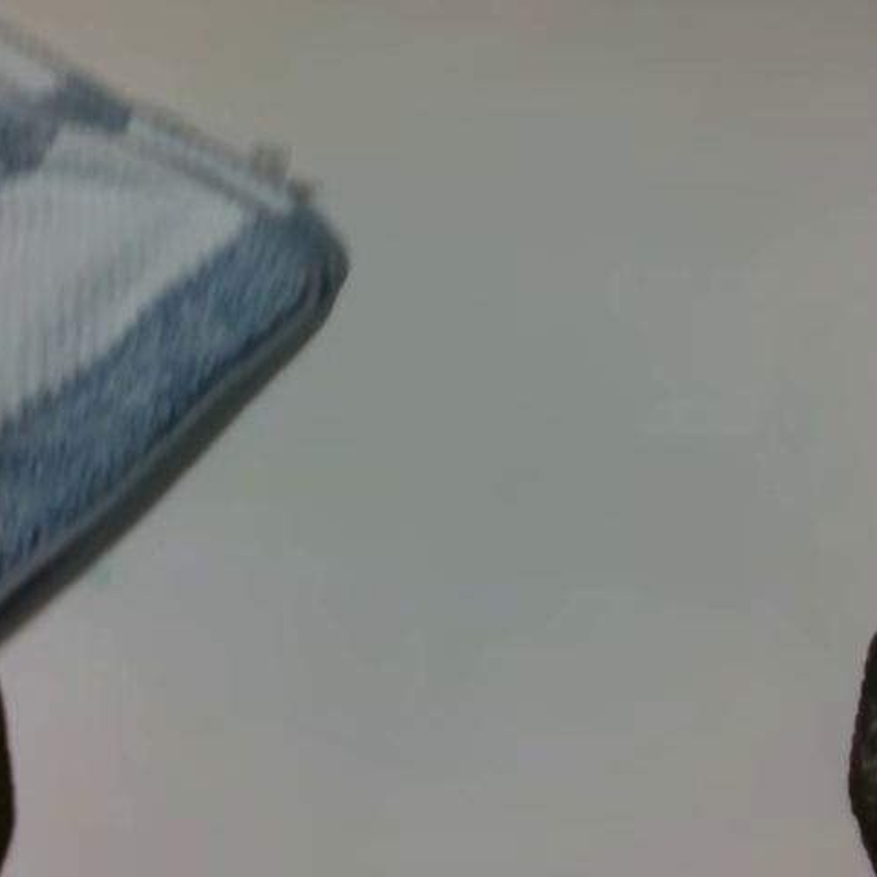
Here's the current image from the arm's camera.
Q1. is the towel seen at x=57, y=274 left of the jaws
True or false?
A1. true

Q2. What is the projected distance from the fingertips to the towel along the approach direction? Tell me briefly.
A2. 0.345 m ahead.

